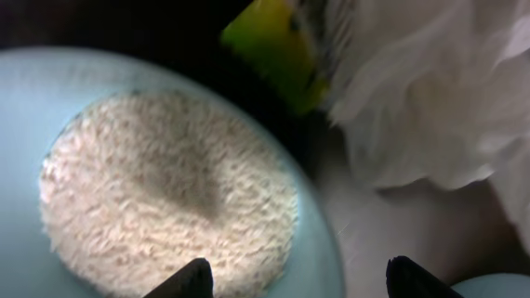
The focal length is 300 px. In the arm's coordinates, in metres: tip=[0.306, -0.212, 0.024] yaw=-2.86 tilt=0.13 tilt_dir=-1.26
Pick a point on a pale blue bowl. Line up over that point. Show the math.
Pale blue bowl: at (54, 79)
Spot straight below the gripper: (297, 237)
Gap right in the picture ≈ -0.070 m
Gap up in the picture ≈ 0.058 m
Picture right, in the arm's axes = (cos(yaw), sin(yaw)) = (cos(-2.86), sin(-2.86)) = (-0.961, -0.278)
Picture up, in the arm's axes = (-sin(yaw), cos(yaw)) = (0.278, -0.961)
Move = gap right × picture right + gap up × picture up = -0.070 × (-0.961, -0.278) + 0.058 × (0.278, -0.961) = (0.083, -0.036) m
Target = tip + move = (0.306, -0.212) + (0.083, -0.036) = (0.389, -0.248) m
Length of the move = √(0.083² + (-0.036)²) = 0.090 m
Already lined up (within 0.02 m)? 0.090 ≥ 0.02, so no
